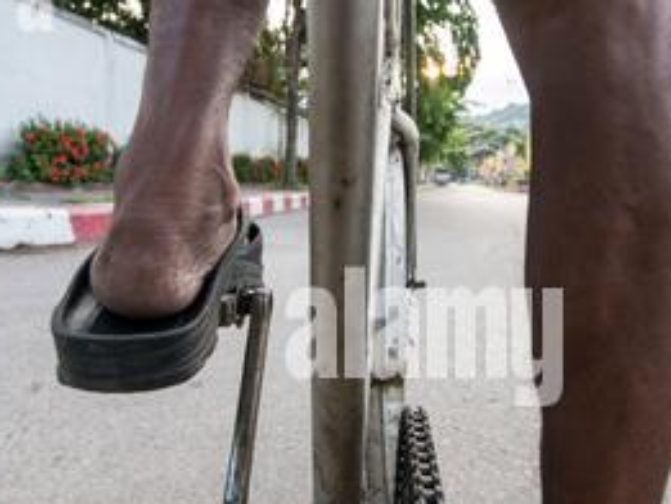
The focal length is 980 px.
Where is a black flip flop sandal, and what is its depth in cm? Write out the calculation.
Position in the image: (152, 340)
Opposite edges: (60, 371), (260, 279)
Size in pixels = √((260 - 60)² + (371 - 279)²) = 220 px
Actual size ≈ 12.7 cm
Distance = focal length · actual size / size in pixels = 980 · 12.7 / 220 = 56.6 cm
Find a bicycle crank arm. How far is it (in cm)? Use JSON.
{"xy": [245, 433], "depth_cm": 59.5}
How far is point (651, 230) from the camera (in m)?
0.45
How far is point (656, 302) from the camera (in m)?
0.45
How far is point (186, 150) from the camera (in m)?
0.58
